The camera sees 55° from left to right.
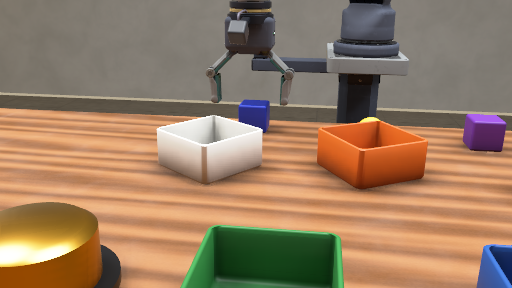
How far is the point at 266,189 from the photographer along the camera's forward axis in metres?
0.569

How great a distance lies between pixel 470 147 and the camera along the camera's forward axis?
706 millimetres

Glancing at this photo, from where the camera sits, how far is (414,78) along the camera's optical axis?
4.587 meters

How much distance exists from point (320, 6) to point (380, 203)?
4.204 m

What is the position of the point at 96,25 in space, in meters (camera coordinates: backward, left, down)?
(-4.830, 1.567, -1.164)

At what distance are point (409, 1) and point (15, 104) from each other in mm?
3787

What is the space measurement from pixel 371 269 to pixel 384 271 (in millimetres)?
11

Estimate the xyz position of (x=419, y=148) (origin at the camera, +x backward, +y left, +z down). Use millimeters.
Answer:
(-584, -194, 5)

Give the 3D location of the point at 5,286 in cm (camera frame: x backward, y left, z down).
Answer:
(-32.8, 16.7, 9.5)

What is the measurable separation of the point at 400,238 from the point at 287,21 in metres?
4.299

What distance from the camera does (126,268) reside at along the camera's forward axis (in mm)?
409

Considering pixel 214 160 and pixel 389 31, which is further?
pixel 389 31

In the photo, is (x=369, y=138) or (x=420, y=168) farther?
(x=369, y=138)

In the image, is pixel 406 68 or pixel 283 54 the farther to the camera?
pixel 283 54

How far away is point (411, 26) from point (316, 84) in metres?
1.000

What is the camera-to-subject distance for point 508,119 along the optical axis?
4349mm

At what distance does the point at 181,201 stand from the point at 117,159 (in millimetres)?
168

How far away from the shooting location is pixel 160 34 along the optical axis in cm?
477.4

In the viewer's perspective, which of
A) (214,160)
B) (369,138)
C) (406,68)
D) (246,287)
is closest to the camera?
(246,287)

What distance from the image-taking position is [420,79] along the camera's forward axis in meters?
4.583

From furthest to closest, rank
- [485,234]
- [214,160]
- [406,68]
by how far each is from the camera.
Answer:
[406,68] > [214,160] > [485,234]

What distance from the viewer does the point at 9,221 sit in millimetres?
371

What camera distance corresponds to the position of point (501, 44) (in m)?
4.397
